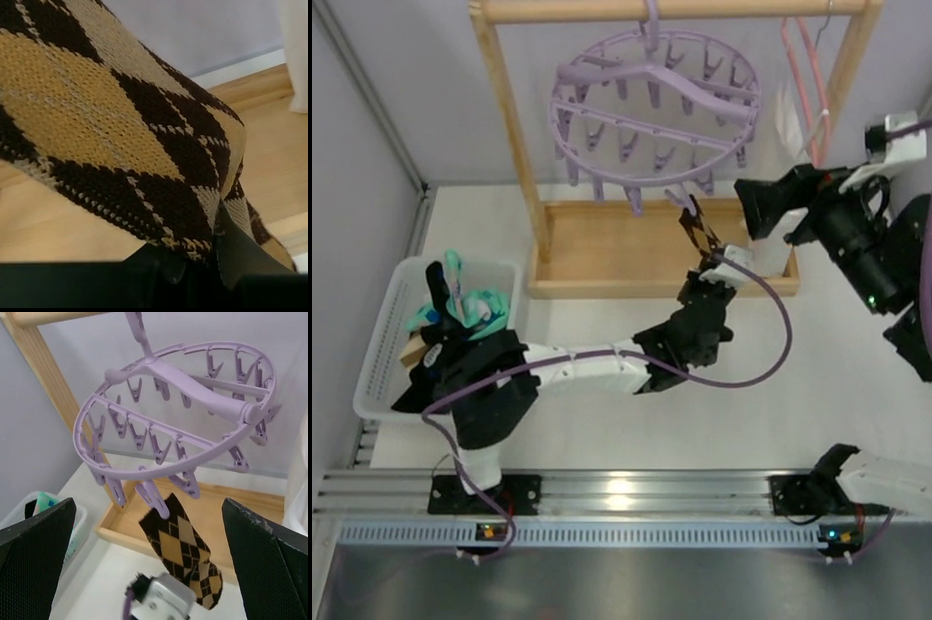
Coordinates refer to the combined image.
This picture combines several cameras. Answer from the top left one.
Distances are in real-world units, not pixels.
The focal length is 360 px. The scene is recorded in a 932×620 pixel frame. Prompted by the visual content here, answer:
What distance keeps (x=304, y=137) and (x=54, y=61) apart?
0.40 metres

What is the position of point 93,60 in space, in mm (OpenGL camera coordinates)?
(-15, 24, -94)

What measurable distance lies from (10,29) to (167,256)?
62 mm

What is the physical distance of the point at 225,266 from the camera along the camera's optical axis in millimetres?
74

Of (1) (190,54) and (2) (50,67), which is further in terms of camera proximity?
(1) (190,54)

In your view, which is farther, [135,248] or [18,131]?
[135,248]

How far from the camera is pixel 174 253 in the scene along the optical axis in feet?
0.28

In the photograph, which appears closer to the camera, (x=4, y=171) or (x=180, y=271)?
(x=180, y=271)

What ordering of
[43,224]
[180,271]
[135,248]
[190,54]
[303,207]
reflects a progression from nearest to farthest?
1. [180,271]
2. [303,207]
3. [135,248]
4. [43,224]
5. [190,54]

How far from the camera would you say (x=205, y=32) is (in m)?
0.56

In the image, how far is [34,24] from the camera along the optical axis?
8.7 cm

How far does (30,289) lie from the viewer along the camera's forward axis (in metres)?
0.04

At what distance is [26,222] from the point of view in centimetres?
49.7

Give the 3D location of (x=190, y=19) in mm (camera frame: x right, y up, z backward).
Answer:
(58, 208, -545)

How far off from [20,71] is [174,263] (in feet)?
0.17

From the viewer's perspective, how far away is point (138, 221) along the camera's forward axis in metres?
0.08

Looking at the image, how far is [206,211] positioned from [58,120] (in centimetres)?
4.5

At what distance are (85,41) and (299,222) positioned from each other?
10.93 inches

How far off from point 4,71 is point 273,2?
0.55m

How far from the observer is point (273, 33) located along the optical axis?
0.57 metres

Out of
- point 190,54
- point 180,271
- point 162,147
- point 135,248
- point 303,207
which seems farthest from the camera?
point 190,54

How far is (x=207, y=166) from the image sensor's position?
10.3 centimetres

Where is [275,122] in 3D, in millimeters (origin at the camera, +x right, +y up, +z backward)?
(162, 42, -454)
